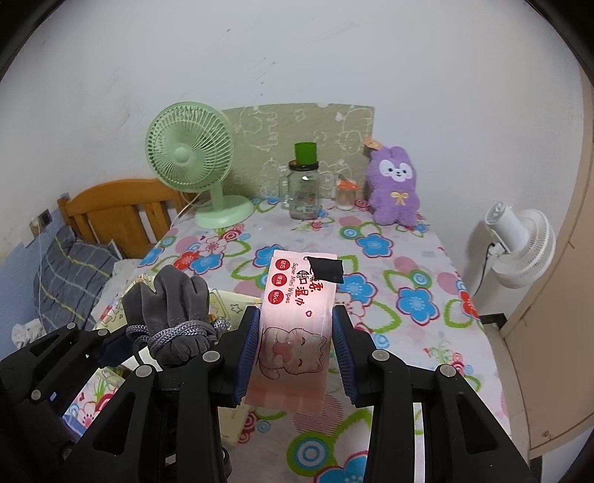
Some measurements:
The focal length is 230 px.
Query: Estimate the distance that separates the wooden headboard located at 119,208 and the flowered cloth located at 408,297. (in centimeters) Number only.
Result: 102.0
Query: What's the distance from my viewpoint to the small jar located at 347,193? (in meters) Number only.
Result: 0.570
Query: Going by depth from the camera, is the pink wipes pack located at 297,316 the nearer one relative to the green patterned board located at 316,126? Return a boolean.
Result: True
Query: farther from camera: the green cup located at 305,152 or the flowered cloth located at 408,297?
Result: green cup
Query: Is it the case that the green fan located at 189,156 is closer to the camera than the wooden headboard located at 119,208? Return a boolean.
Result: True
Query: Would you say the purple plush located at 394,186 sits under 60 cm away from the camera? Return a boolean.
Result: True
